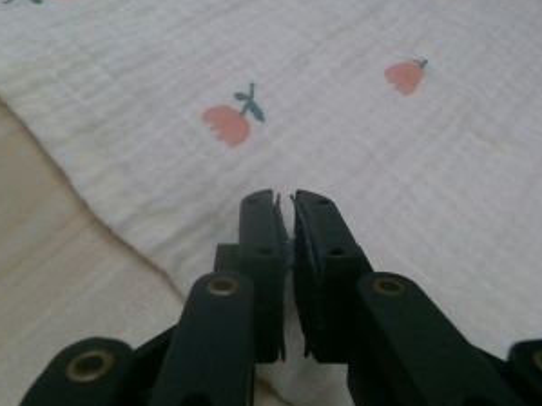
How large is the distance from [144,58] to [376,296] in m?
0.123

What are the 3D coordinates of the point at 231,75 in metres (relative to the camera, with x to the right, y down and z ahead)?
(-0.015, -0.048, 0.148)

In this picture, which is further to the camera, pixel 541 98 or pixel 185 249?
pixel 541 98

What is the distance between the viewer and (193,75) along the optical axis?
0.145 m

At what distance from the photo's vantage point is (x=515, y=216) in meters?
0.141

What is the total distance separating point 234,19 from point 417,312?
0.145m

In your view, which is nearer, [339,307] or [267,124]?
[339,307]

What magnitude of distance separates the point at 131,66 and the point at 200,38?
31mm

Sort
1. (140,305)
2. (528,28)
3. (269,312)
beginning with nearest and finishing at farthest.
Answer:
(269,312)
(140,305)
(528,28)

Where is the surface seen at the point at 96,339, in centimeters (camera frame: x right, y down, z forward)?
(-2.7, 2.1, 5.9)

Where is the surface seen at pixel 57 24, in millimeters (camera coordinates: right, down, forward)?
(-82, -69, 145)

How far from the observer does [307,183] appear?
117mm

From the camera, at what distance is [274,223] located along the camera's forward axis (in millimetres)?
86

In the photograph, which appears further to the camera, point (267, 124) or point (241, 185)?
point (267, 124)

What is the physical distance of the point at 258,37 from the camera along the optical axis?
0.161m

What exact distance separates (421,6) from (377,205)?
0.125m

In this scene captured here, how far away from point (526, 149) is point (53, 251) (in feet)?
0.558

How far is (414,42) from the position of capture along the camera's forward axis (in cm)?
17.9

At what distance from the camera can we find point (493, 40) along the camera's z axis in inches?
7.57

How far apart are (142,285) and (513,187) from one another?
0.132m

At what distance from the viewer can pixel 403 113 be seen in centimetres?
15.4

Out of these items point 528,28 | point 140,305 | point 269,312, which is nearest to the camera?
point 269,312

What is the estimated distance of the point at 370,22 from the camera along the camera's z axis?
7.10 inches
